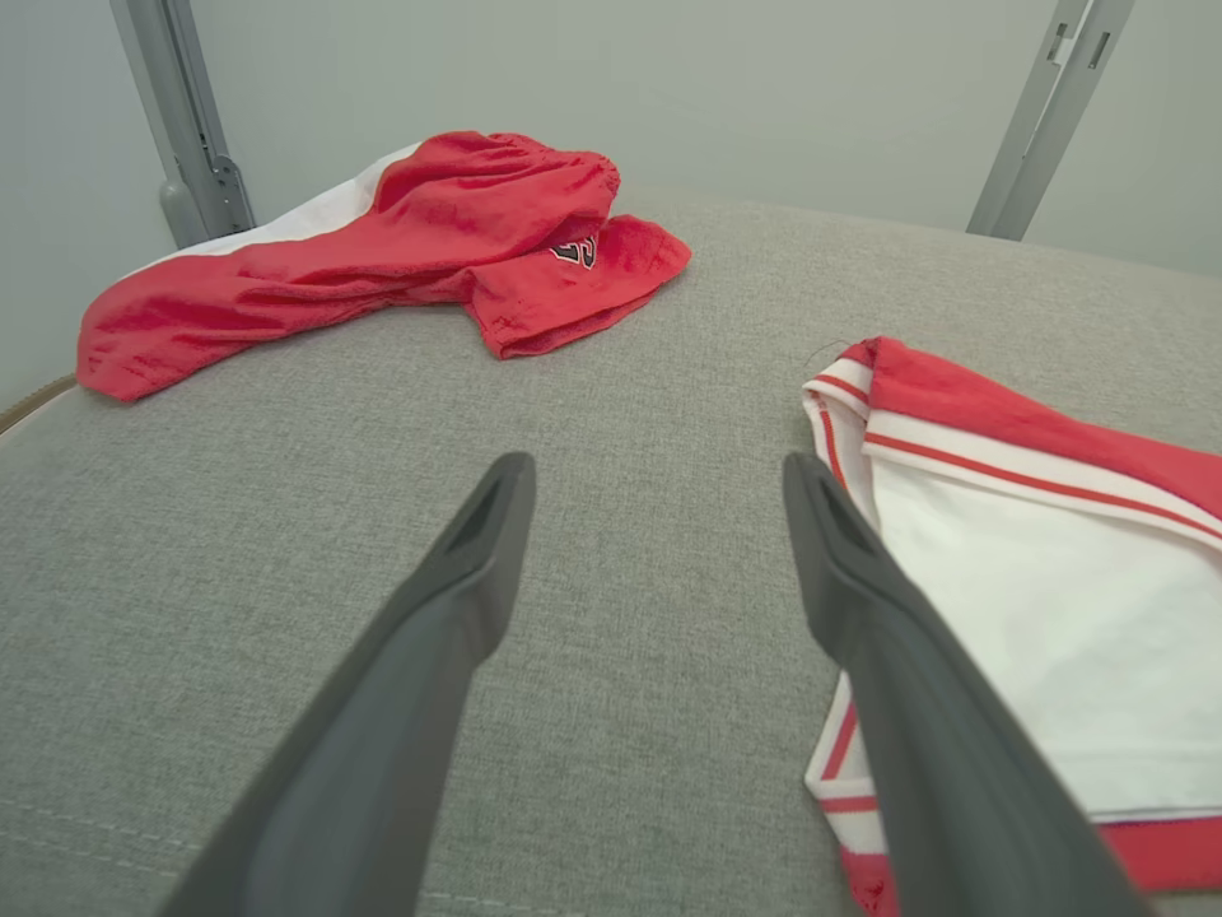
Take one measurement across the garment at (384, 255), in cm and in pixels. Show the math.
Physical size ≈ 27.7 cm
Endpoints: (110, 287), (655, 225)
Apparent size = √((655 - 110)² + (287 - 225)²) = 549 px
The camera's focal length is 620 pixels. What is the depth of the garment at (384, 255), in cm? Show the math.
Distance = focal length · physical size / apparent size = 620 · 27.7 / 549 = 31.3 cm
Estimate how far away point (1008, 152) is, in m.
0.713
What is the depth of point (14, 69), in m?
0.496
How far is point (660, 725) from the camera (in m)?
0.176
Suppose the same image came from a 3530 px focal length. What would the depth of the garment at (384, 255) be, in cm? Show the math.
Distance = focal length · physical size / apparent size = 3530 · 27.7 / 549 = 178.1 cm
